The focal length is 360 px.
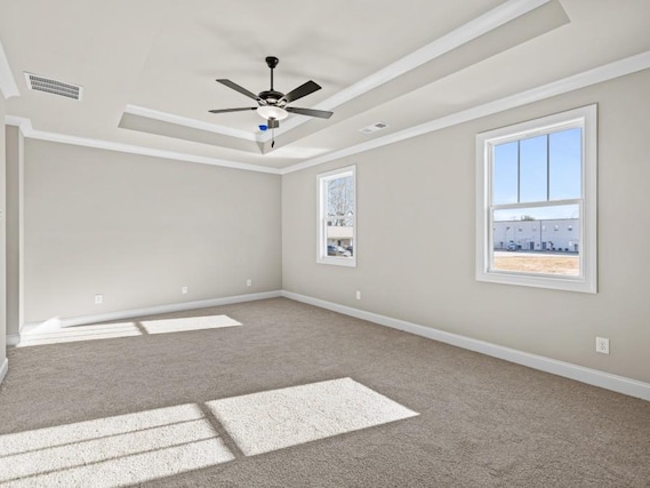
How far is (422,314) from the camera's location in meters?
4.53

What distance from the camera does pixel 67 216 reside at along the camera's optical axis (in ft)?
16.4

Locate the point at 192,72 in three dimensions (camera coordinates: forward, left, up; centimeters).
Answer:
(369, 132, 172)

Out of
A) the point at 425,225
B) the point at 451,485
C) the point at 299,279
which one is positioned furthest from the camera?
the point at 299,279

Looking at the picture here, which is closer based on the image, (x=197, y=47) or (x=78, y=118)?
(x=197, y=47)

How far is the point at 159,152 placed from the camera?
5709 millimetres

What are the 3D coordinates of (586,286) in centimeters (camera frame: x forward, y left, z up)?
(305, -223, -36)

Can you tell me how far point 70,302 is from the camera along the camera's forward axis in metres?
5.00

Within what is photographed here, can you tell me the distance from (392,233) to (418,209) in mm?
543

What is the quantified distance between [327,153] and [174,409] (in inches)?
170

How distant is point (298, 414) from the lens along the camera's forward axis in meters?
2.59

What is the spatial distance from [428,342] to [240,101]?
143 inches

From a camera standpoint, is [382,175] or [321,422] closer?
[321,422]

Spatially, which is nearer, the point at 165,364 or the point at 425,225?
the point at 165,364

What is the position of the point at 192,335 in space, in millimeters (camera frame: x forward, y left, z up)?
(4577, 1643, -1136)

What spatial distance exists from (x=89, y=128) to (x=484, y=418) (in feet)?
17.2

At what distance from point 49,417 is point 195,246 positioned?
3.80m

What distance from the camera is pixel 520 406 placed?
2.65m

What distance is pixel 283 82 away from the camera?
394 cm

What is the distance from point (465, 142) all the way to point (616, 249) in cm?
179

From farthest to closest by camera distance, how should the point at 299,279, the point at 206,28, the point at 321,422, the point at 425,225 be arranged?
the point at 299,279 → the point at 425,225 → the point at 206,28 → the point at 321,422

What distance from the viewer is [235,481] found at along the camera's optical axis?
1.88 m

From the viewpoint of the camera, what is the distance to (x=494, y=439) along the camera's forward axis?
87.7 inches
